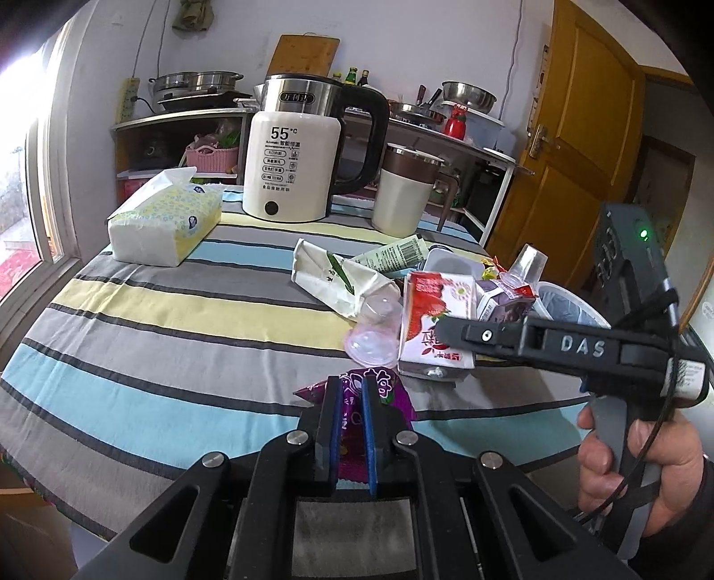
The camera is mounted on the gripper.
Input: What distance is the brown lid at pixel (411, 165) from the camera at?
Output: 338mm.
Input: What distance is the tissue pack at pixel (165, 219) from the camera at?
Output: 214mm.
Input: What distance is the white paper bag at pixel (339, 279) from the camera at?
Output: 224mm.
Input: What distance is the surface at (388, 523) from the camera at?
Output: 110mm.
